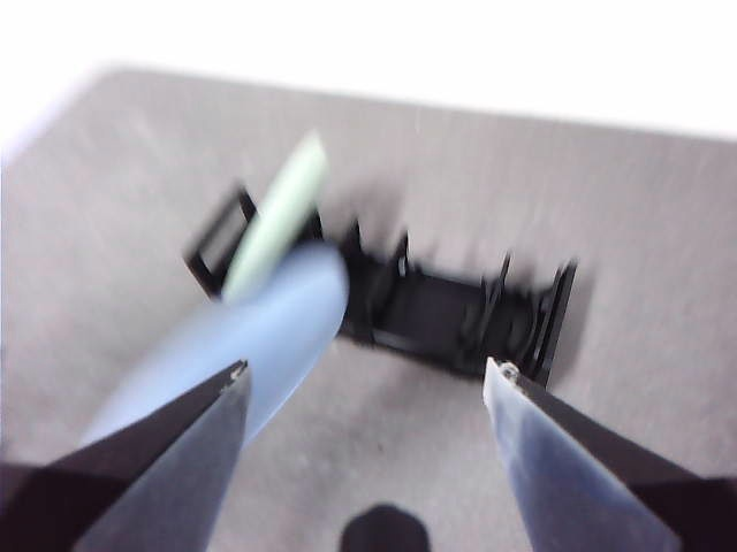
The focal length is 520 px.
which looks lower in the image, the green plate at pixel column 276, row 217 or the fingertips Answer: The fingertips.
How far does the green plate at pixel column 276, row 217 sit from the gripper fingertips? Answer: ~38cm.
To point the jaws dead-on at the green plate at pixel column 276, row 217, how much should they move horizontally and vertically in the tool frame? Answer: 9cm left, 6cm down.
